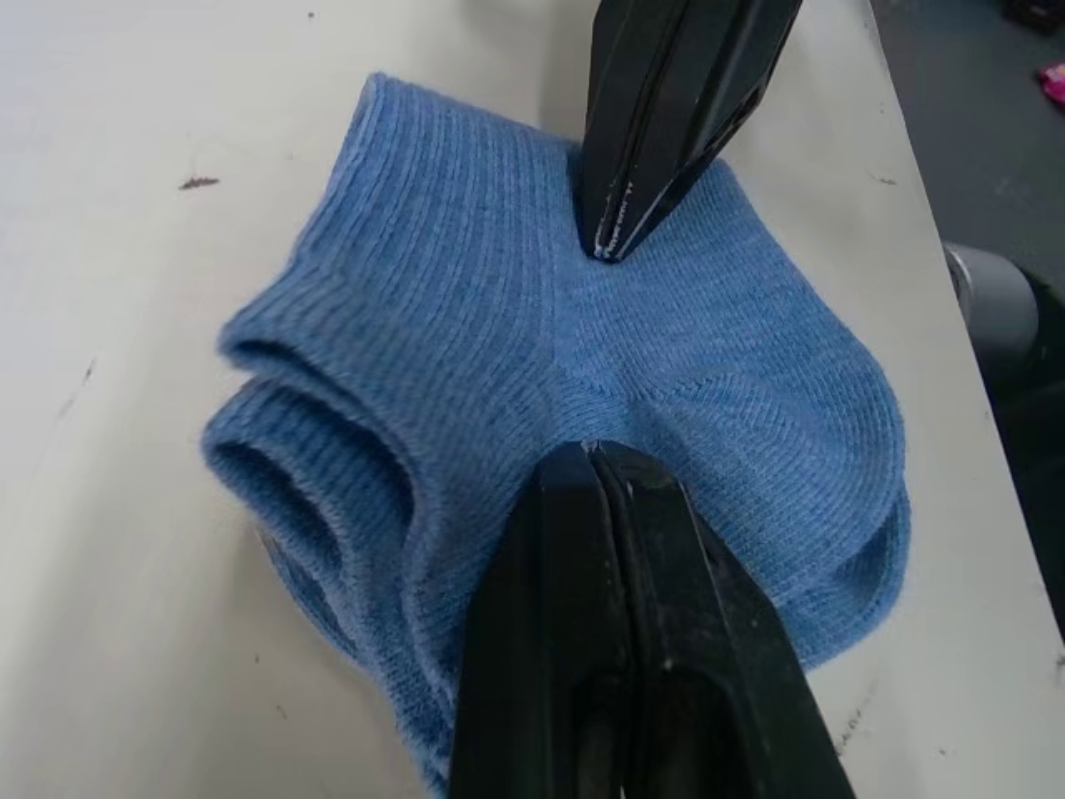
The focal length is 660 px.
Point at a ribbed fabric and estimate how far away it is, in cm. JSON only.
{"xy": [438, 337], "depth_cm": 8.8}
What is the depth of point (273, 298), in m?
0.072
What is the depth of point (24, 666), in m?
0.085
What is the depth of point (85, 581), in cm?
9.1
